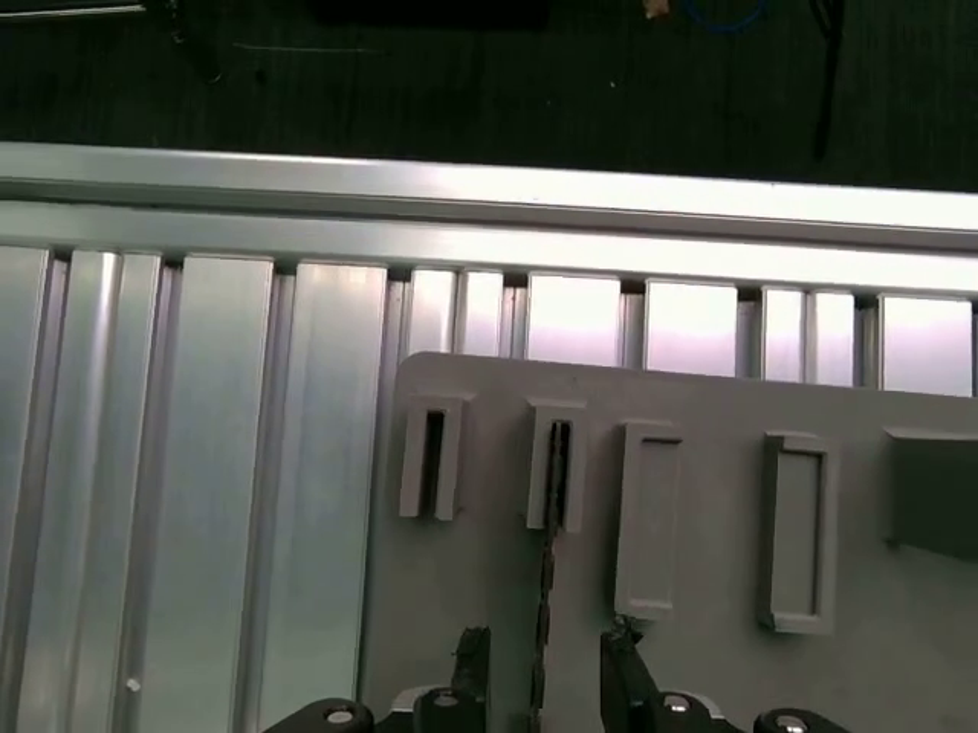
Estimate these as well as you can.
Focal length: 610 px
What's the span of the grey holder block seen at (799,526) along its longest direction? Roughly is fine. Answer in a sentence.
A ruler laid along the grey holder block seen at (799,526) would read about 59 mm.
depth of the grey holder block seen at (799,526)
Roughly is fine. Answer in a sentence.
The grey holder block seen at (799,526) has a depth from the camera of 182 mm.
